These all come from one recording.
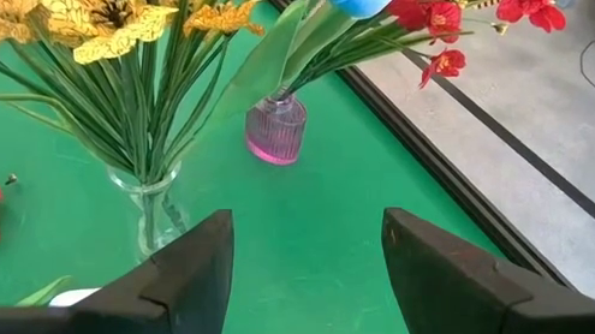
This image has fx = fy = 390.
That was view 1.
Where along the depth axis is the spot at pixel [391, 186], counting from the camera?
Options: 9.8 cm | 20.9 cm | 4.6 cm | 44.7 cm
44.7 cm

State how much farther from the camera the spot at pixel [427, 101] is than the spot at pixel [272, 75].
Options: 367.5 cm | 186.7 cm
186.7 cm

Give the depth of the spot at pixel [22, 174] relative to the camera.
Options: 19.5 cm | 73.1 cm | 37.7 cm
37.7 cm

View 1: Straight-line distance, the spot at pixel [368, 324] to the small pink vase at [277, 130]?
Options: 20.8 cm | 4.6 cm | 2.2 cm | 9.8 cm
20.8 cm

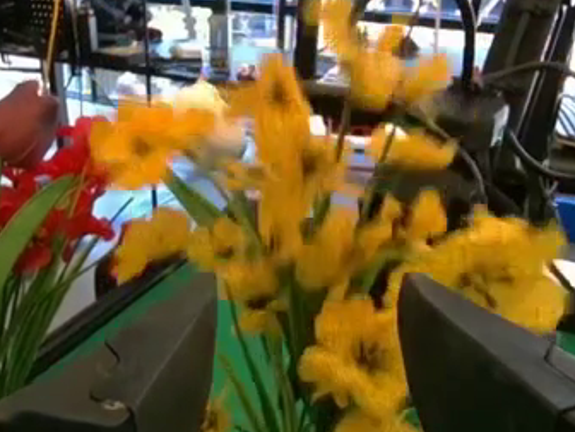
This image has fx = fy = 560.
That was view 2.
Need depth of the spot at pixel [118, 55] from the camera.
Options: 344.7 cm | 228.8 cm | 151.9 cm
228.8 cm

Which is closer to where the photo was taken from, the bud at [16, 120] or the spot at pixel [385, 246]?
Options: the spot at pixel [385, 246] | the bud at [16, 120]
the spot at pixel [385, 246]

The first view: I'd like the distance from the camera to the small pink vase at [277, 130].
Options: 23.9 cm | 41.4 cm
41.4 cm

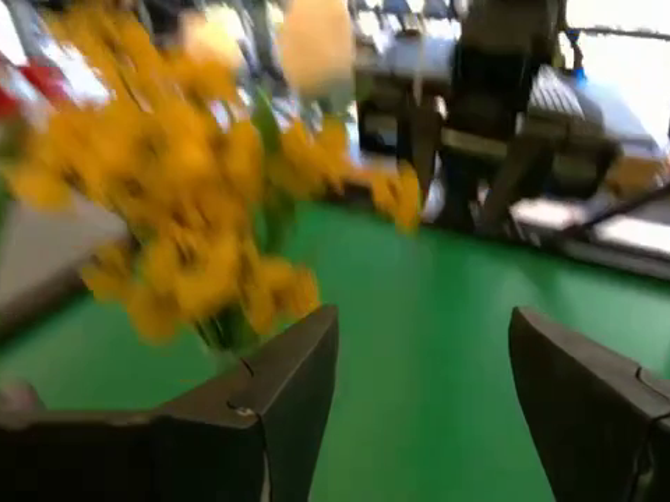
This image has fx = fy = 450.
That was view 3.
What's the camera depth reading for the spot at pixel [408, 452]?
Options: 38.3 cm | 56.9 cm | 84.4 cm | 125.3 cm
38.3 cm

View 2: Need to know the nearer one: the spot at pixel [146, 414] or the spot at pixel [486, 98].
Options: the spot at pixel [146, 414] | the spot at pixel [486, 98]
the spot at pixel [146, 414]

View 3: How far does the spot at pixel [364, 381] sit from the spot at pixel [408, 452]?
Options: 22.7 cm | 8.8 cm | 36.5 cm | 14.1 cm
8.8 cm

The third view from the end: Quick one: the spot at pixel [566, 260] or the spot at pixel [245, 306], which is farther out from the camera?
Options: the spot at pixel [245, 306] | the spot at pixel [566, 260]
the spot at pixel [566, 260]

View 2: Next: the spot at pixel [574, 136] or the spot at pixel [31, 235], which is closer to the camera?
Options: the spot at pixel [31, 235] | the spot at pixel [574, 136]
the spot at pixel [31, 235]

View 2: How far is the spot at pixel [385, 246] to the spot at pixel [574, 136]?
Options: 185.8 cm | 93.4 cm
93.4 cm

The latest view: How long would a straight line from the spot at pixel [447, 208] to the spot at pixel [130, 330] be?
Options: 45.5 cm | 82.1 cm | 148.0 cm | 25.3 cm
45.5 cm

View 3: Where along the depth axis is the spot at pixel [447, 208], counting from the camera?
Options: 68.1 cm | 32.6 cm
68.1 cm

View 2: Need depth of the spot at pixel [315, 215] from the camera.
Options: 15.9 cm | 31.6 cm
15.9 cm

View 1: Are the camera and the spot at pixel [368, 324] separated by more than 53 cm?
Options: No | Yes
No

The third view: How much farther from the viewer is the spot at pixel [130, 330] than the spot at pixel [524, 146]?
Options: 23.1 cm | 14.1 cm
23.1 cm

